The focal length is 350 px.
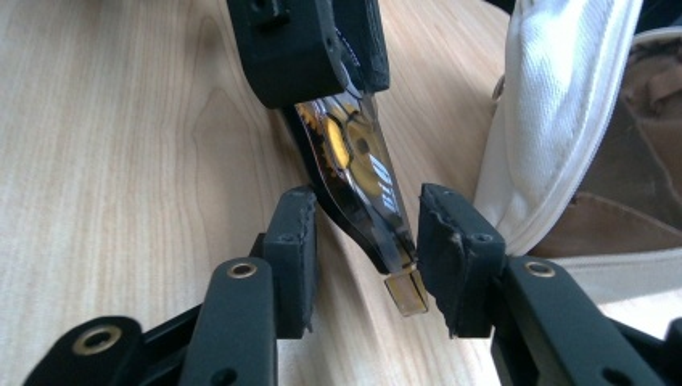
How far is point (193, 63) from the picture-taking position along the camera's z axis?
6.21 inches

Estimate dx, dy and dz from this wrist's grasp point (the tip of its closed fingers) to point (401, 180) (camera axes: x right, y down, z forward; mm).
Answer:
(21, -12, 60)

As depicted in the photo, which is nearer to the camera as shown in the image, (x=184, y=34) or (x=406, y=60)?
(x=184, y=34)

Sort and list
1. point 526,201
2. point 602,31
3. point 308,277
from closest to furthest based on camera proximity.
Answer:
point 308,277
point 602,31
point 526,201

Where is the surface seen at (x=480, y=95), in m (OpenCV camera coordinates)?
(0.115, -0.079, 0.286)

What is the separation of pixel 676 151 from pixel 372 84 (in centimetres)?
14.4

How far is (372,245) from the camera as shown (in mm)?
104

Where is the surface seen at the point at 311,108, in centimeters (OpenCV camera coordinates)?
(-0.8, -2.3, 9.7)

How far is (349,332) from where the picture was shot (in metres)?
0.113

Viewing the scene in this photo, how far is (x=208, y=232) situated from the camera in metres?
0.113

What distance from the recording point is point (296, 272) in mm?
71

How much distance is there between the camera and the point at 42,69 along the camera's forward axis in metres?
0.122

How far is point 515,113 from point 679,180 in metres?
0.093

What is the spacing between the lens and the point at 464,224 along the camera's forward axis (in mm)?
78

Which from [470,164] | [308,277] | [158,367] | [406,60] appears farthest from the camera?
[406,60]

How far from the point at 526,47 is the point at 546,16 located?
0.013 metres

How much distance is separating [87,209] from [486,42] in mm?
415

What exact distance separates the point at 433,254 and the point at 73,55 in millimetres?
148

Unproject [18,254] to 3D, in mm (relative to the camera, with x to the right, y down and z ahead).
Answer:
(-80, 16, 87)

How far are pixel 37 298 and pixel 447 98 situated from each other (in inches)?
9.72

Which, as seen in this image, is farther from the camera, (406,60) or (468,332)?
(406,60)

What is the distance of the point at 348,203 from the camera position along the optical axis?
101 mm

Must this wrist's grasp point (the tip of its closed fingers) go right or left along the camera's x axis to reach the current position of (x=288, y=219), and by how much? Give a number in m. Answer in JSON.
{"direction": "left", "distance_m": 0.020}

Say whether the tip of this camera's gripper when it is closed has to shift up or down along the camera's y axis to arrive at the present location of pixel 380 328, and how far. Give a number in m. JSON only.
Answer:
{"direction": "down", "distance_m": 0.040}

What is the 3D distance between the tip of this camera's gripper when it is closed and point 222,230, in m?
0.048

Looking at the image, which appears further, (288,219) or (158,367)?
(288,219)

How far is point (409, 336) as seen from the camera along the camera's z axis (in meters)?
0.121
